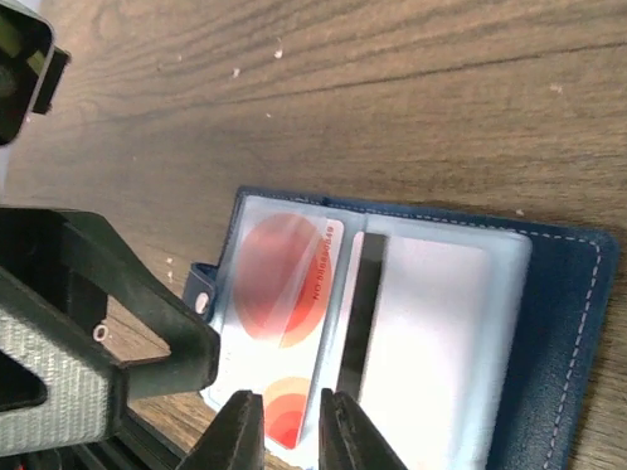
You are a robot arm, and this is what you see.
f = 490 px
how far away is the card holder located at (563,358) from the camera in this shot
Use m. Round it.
0.13 m
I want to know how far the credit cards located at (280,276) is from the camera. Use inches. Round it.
8 in
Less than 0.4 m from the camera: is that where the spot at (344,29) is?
yes
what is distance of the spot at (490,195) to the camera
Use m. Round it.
0.15 m
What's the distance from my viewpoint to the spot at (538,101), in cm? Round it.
15 cm
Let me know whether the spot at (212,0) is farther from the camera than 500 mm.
no
